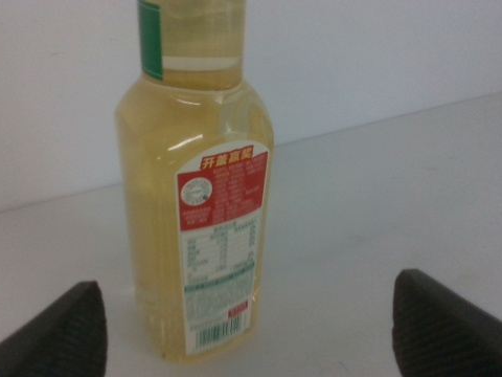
Lining my fingers up with the bottle at (201, 211) takes a sideways move of 1.9 centimetres to the left.
Projected onto the approach axis, the distance from the fingertips to the bottle at (201, 211) comes to 7.7 centimetres.
